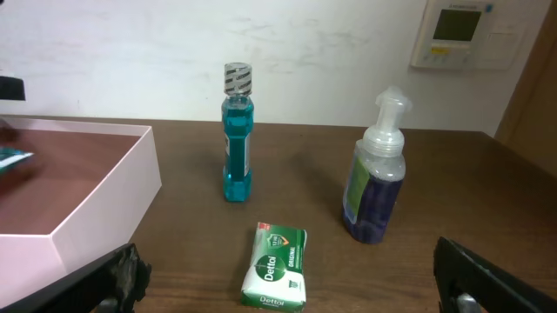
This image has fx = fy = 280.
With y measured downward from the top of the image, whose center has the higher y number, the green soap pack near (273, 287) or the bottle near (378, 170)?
The green soap pack
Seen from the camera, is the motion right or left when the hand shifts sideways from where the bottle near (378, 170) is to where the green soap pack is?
Left
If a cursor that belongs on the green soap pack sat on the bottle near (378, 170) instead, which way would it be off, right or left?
Right
